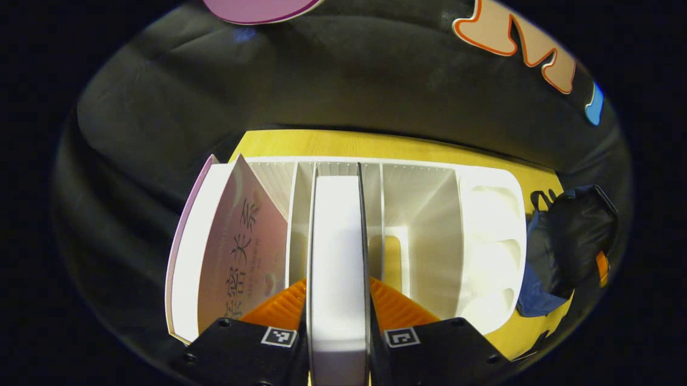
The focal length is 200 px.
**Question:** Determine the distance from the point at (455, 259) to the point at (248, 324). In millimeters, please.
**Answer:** 183

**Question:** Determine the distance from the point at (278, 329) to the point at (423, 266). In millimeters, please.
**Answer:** 221

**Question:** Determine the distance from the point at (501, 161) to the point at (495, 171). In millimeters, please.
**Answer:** 351

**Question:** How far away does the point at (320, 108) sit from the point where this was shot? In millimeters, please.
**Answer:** 333

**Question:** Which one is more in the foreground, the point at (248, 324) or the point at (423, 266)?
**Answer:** point at (248, 324)

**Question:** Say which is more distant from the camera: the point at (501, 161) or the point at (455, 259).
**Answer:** point at (501, 161)

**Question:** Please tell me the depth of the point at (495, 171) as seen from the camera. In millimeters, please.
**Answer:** 161

